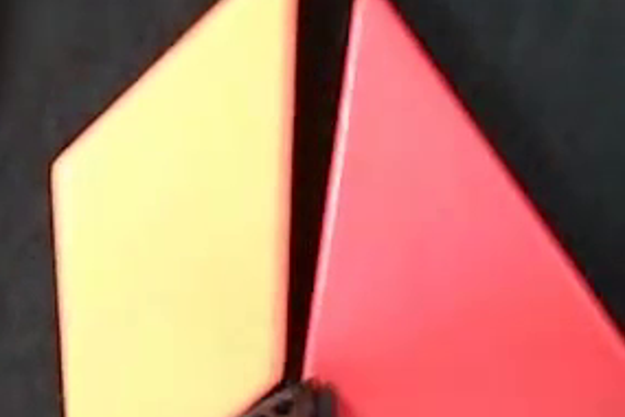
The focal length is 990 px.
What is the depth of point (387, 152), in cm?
11.4
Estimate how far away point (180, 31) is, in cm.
11.0
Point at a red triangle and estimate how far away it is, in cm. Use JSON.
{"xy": [461, 361], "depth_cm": 11.8}
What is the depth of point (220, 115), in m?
0.112
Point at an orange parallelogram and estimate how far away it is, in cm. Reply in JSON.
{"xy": [169, 249], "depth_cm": 11.7}
